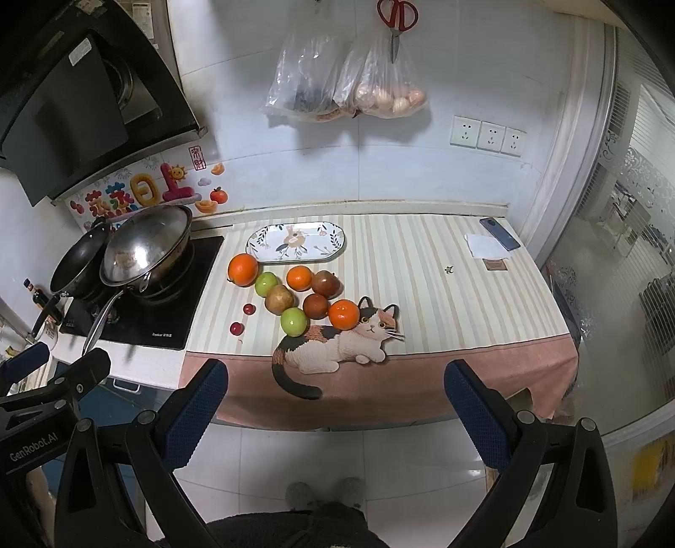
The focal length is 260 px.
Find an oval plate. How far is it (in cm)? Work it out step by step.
Pixel: (301, 242)
Opposite edges: (246, 245), (344, 240)
Apparent size = √((344 - 246)² + (245 - 240)²) = 98 px
Real size ≈ 28.2 cm
Depth = focal length × real size / apparent size = 260 × 28.2 / 98 = 74.8 cm
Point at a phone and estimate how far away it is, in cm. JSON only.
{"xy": [495, 229], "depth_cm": 75.1}
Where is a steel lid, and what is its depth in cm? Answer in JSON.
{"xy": [151, 235], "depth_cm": 53.4}
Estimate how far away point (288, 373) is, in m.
0.500
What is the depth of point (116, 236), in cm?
51.5
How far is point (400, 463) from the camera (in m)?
0.977
